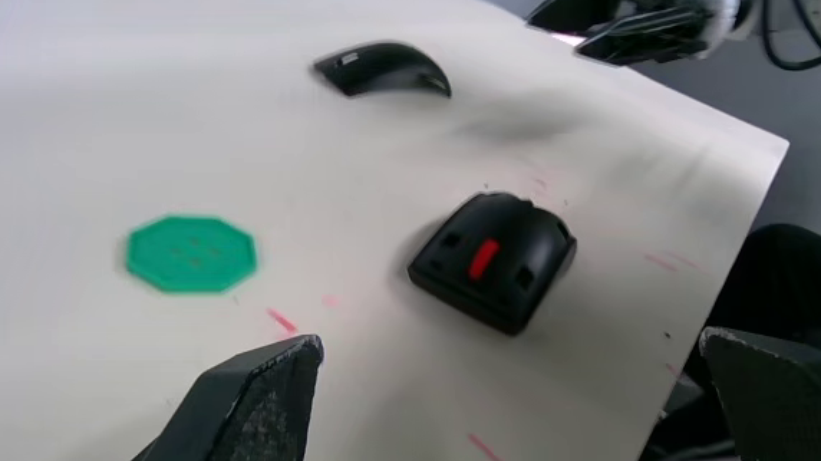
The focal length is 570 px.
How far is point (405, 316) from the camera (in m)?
0.23
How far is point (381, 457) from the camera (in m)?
0.18
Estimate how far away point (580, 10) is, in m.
0.41
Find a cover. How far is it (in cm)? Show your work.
Pixel: (383, 69)
Opposite edges: (313, 69), (441, 69)
Span in the image = 441 - 313 = 128 px
Physical span ≈ 10.0 cm
Distance = focal length × physical span / span in the image = 570 × 10.0 / 128 = 44.5 cm
